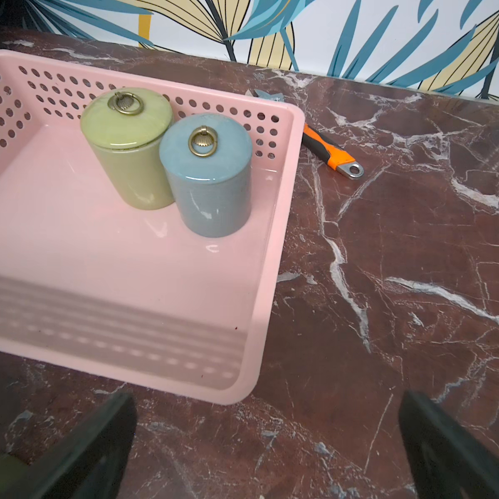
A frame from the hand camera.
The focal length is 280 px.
### To reach the green canister at pixel <127, 118>, which vertical direction in the picture must the pink basket at pixel <19, 264> travel?
Up

### one word, left or right: which side of the green canister at pixel <127, 118> is the pink basket at pixel <19, 264> on in the picture?
Left

### Taking the pink basket at pixel <19, 264> as the reference point, is the blue canister at pixel <205, 146> to the right or to the left in the picture?
Right

### In the image, is the blue canister at pixel <205, 146> down or up with respect to the pink basket at pixel <19, 264>?
Up

